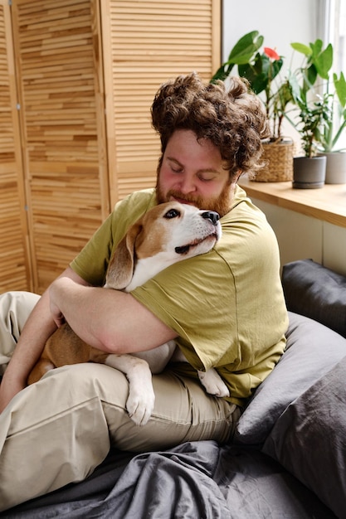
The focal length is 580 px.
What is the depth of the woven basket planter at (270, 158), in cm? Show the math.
Endpoints: (250, 178), (292, 178)
Actual size ≈ 21.0 cm
Apparent size = 292 - 250 = 42 px
Depth = focal length * actual size / apparent size = 580 * 21.0 / 42 = 290.0 cm
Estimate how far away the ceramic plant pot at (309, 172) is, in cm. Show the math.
Endpoints: (292, 172), (325, 172)
Actual size ≈ 14.7 cm
Apparent size = 325 - 292 = 33 px
Depth = focal length * actual size / apparent size = 580 * 14.7 / 33 = 258.4 cm
